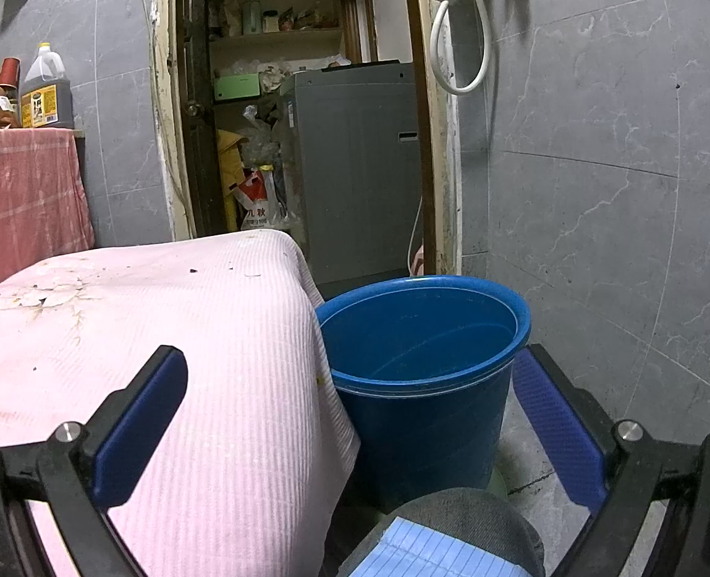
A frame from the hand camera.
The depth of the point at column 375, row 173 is 1.304 metres.
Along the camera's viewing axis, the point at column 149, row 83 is 0.717 metres out.
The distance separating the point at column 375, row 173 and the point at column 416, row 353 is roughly 0.886 metres.
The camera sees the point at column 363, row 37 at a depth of 1.787 metres.
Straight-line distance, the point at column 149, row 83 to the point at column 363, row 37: 1.509 metres.
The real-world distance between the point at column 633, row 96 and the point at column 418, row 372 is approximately 0.595 metres.
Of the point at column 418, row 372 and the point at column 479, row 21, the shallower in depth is the point at column 418, row 372.
